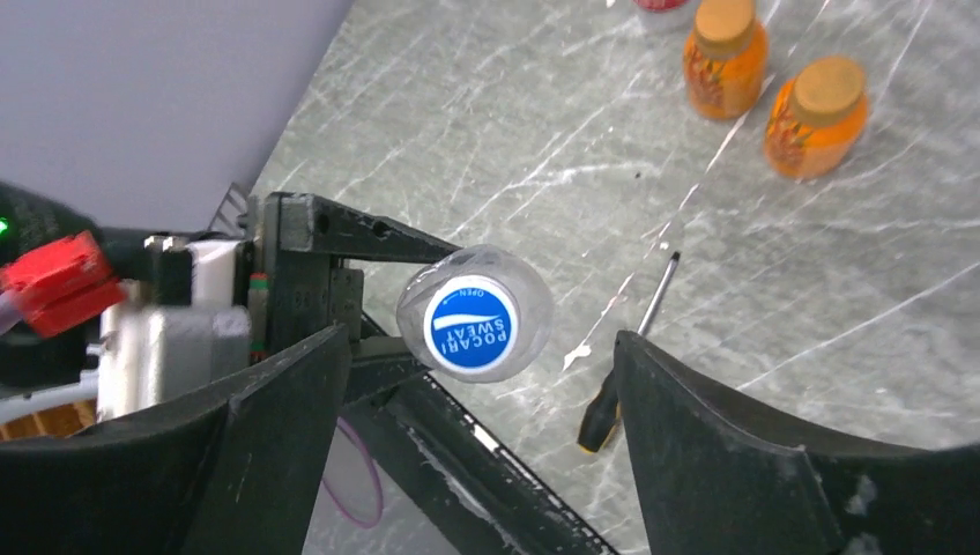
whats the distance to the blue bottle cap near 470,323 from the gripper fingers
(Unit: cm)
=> 0.5 cm
